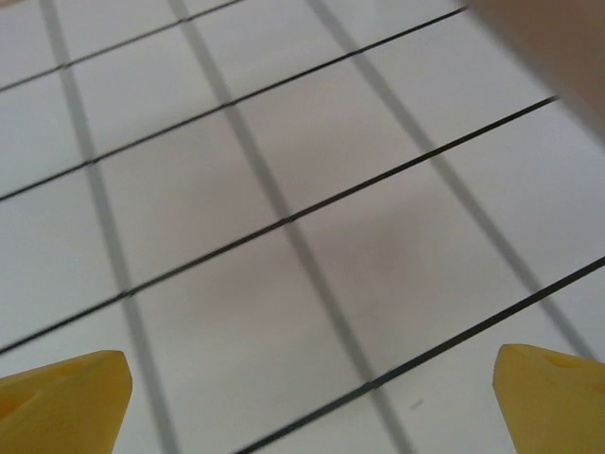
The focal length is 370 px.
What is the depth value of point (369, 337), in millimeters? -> ~192 millimeters
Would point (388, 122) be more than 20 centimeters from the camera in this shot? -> yes
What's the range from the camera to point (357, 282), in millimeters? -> ~205 millimeters
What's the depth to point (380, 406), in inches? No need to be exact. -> ~7 inches
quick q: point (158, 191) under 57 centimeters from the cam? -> yes
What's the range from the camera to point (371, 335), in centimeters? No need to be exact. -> ~19 centimeters
